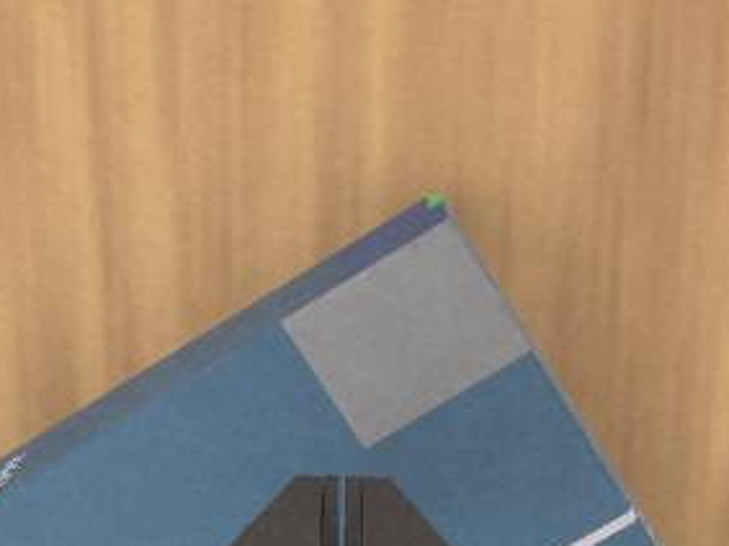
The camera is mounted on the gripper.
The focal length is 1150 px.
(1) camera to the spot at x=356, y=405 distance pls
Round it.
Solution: Approximately 18 cm.
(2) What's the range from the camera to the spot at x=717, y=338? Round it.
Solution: It's about 21 cm away.
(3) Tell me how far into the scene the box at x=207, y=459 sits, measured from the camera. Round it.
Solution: Depth: 19 cm.
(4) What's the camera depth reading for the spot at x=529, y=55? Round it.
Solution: The depth is 19 cm.
